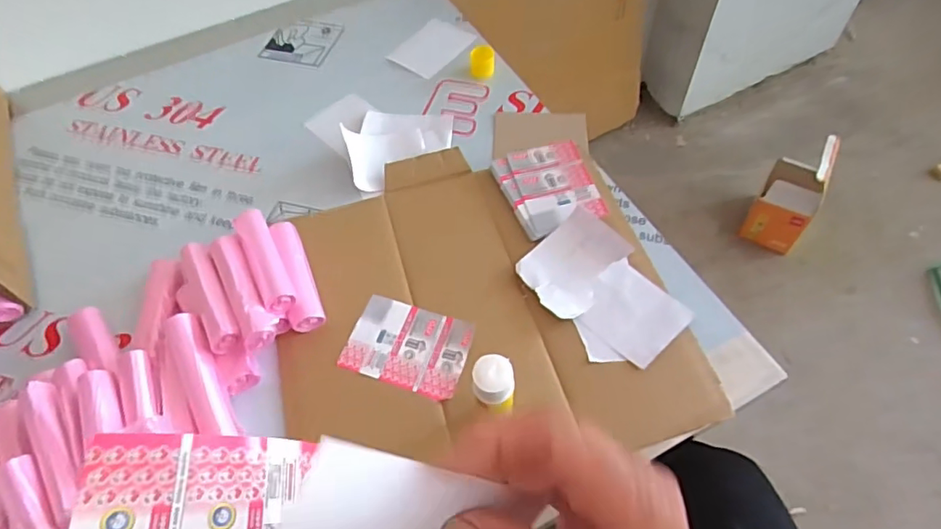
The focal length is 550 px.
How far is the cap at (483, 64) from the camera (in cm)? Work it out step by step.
Edge pixels: (482, 44), (482, 80)
True size ≈ 4.6 cm
Size in the image = 80 - 44 = 36 px
Depth = focal length * true size / size in the image = 550 * 4.6 / 36 = 70.3 cm
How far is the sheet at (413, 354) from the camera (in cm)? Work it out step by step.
Edge pixels: (353, 326), (464, 366)
True size ≈ 10.7 cm
Size in the image = sqrt((464 - 353)^2 + (366 - 326)^2) = 118 px
Depth = focal length * true size / size in the image = 550 * 10.7 / 118 = 49.9 cm
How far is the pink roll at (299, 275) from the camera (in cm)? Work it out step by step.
Edge pixels: (277, 222), (310, 331)
True size ≈ 11.1 cm
Size in the image = sqrt((310 - 277)^2 + (331 - 222)^2) = 114 px
Depth = focal length * true size / size in the image = 550 * 11.1 / 114 = 53.6 cm
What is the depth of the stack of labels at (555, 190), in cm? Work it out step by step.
Edge pixels: (508, 153), (547, 235)
True size ≈ 9.8 cm
Size in the image = sqrt((547 - 508)^2 + (235 - 153)^2) = 91 px
Depth = focal length * true size / size in the image = 550 * 9.8 / 91 = 59.2 cm
